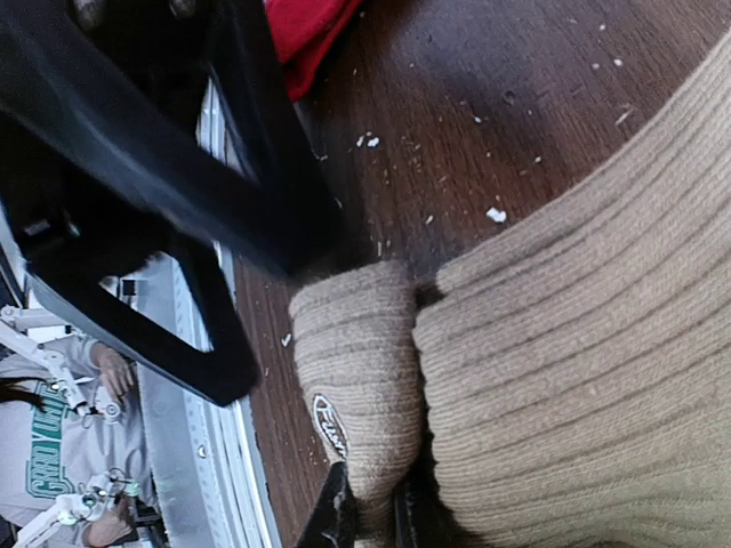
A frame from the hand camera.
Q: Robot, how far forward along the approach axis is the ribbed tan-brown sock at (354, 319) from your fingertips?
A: 0.9 centimetres in the pointing direction.
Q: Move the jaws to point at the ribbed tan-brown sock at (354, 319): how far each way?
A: Approximately 0.5 centimetres to the left and 4.5 centimetres up.
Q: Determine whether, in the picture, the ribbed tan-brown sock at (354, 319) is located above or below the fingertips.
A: In the picture, the ribbed tan-brown sock at (354, 319) is above the fingertips.
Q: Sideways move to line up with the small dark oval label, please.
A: Around 1.1 centimetres to the left.
